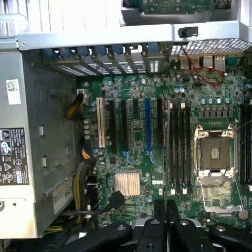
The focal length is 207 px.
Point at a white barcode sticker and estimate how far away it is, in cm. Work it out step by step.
Location: (13, 92)
Opposite edges: (12, 79), (14, 103)
Apparent size = sqrt((14 - 12)^2 + (103 - 79)^2) = 24 px
Real size ≈ 2.5 cm
Distance from the camera = focal length * real size / apparent size = 207 * 2.5 / 24 = 21.6 cm
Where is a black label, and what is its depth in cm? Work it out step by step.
Location: (3, 157)
Opposite edges: (2, 128), (6, 185)
Apparent size = sqrt((6 - 2)^2 + (185 - 128)^2) = 57 px
Real size ≈ 6.4 cm
Distance from the camera = focal length * real size / apparent size = 207 * 6.4 / 57 = 23.2 cm
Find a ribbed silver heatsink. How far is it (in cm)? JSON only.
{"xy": [127, 183], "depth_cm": 37.0}
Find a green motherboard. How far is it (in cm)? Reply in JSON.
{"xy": [138, 139], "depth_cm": 36.9}
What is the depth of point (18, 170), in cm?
22.6
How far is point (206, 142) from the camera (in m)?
0.365
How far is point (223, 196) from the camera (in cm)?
37.6
